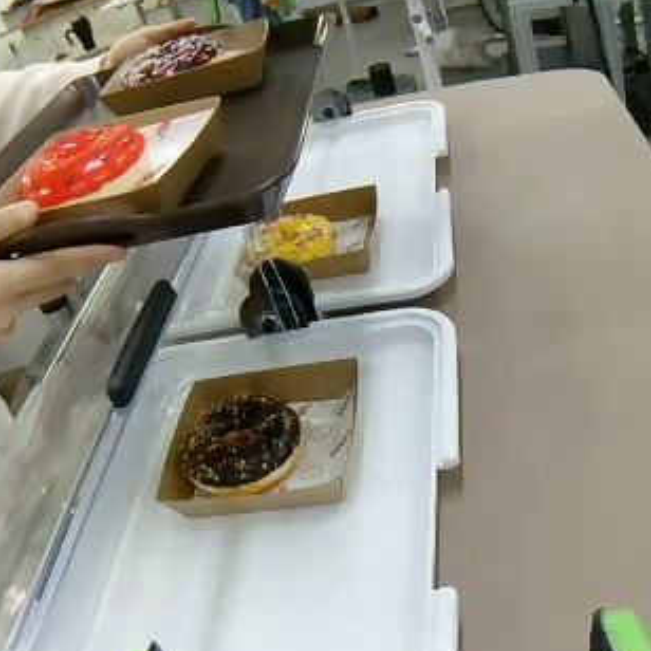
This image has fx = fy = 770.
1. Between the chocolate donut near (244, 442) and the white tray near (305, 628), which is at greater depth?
chocolate donut
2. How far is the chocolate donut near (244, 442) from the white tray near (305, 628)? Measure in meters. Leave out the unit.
0.157
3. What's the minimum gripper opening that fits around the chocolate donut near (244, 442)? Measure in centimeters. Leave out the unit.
9.3
